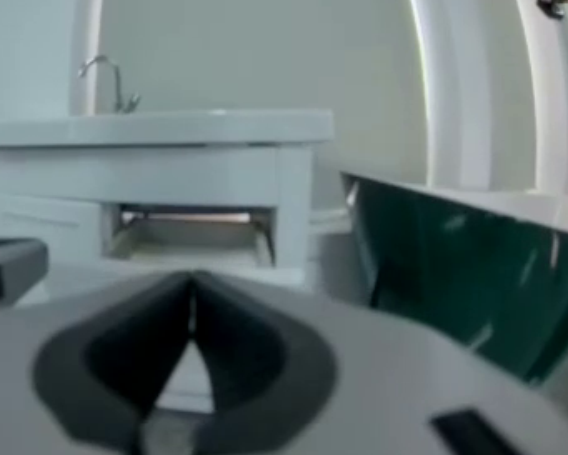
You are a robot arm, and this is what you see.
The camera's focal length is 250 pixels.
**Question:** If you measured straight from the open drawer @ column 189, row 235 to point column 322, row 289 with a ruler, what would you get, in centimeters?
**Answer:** 69 cm.

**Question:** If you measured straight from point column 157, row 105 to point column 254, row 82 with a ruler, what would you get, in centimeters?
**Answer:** 42 cm.

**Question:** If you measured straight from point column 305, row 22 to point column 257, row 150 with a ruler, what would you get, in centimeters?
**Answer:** 89 cm.

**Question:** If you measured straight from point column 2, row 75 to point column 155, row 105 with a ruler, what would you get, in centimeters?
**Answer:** 75 cm.

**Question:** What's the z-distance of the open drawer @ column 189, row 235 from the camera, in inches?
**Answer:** 18 in.

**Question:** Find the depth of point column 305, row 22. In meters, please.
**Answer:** 0.86 m.

